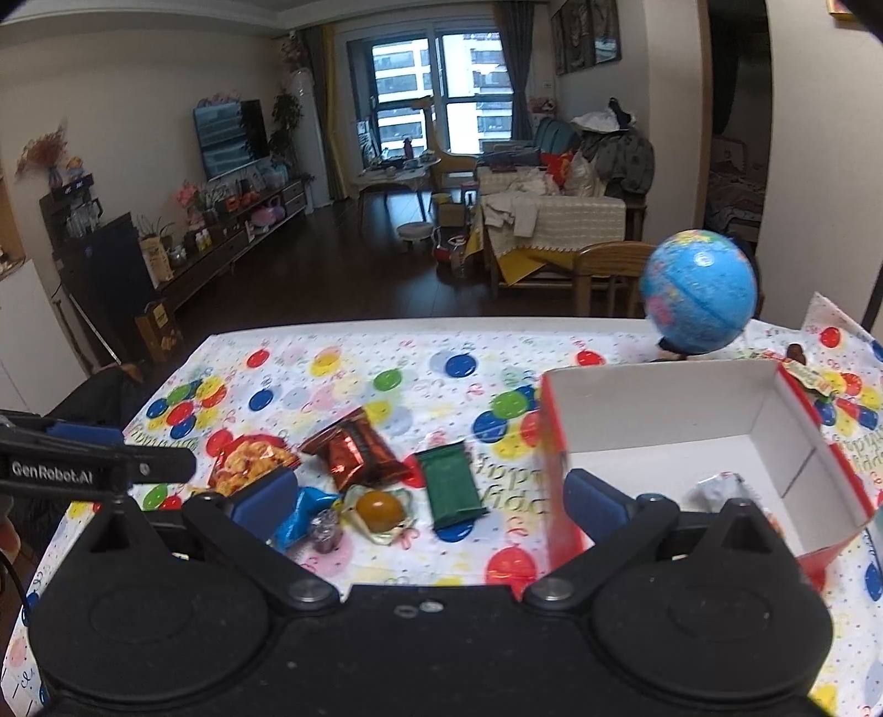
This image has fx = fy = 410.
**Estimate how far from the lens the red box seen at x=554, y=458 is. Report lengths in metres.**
About 0.311 m.

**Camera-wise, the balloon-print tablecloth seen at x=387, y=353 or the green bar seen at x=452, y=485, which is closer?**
The green bar.

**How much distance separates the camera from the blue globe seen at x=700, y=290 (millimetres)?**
About 343 mm.

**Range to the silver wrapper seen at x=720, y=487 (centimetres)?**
About 30.8 cm.

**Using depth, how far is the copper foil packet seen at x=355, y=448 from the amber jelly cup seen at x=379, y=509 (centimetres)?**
About 7.0 cm.

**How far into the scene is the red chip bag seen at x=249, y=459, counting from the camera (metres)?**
About 0.370 m.

